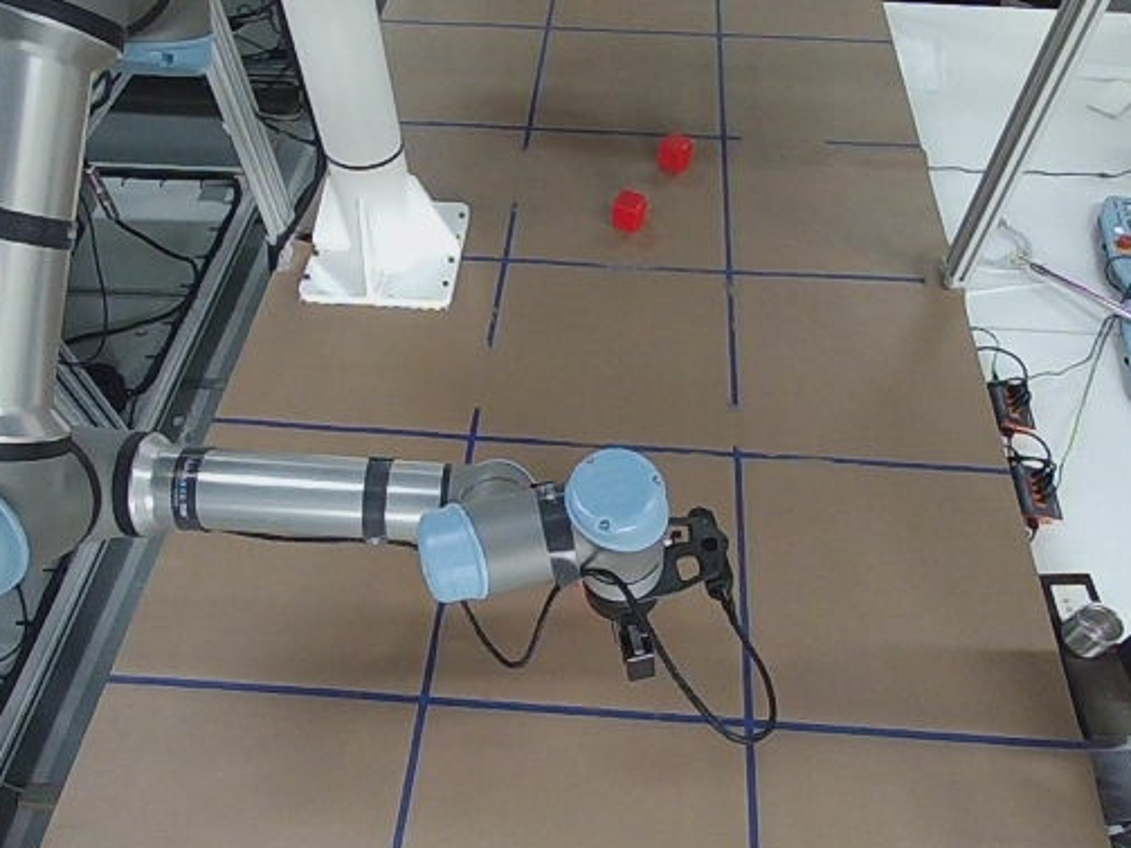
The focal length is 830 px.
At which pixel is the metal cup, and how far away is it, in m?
(1091, 630), 1.087 m
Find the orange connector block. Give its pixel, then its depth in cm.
(1010, 394), 138.7 cm
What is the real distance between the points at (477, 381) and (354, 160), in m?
0.379
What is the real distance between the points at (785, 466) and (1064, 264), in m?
0.865
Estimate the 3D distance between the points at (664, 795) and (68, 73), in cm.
87.6
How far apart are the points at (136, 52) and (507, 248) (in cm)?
89.1
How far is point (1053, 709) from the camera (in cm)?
101.8
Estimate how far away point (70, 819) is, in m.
0.945
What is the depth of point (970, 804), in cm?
95.5
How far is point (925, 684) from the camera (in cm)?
103.7
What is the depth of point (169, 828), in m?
0.942
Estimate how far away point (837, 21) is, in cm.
197.7
